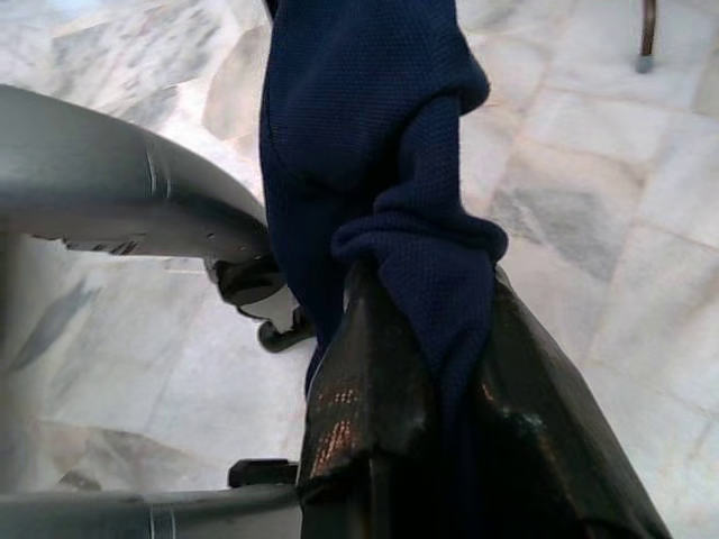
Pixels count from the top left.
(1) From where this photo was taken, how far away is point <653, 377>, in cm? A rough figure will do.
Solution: around 72cm
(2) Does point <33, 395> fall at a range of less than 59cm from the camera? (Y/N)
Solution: N
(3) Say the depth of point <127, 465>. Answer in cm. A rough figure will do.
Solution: around 83cm
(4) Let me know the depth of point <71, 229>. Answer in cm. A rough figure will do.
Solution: around 28cm
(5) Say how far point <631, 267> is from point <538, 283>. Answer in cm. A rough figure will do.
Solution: around 16cm
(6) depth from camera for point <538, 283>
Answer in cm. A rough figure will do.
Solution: around 80cm
